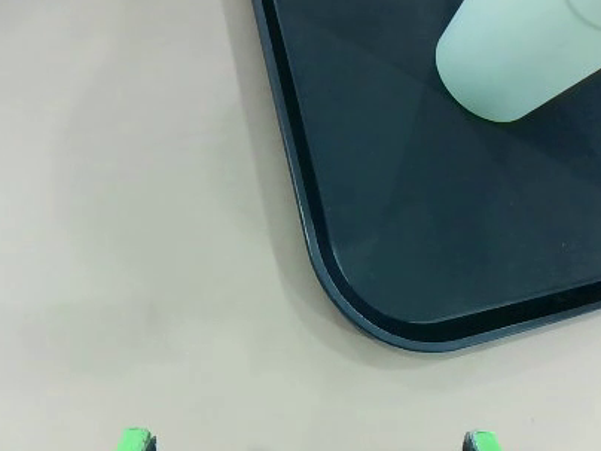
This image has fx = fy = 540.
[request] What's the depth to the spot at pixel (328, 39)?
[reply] ~28.4 cm
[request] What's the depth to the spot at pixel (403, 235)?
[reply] ~26.1 cm
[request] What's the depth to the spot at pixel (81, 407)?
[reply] ~21.8 cm
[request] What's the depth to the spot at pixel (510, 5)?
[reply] ~20.8 cm
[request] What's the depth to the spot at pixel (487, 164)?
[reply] ~28.2 cm
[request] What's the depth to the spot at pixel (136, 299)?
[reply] ~23.6 cm
